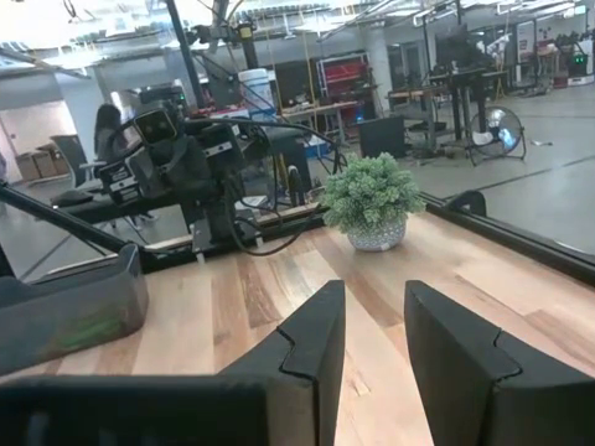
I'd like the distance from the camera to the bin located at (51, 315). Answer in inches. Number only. 19.8
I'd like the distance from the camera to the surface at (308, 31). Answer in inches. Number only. 153.8
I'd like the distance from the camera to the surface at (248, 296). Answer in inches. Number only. 22.2
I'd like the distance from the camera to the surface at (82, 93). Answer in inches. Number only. 155.7
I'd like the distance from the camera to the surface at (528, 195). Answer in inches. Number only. 122.9
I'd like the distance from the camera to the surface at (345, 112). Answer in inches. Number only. 163.0
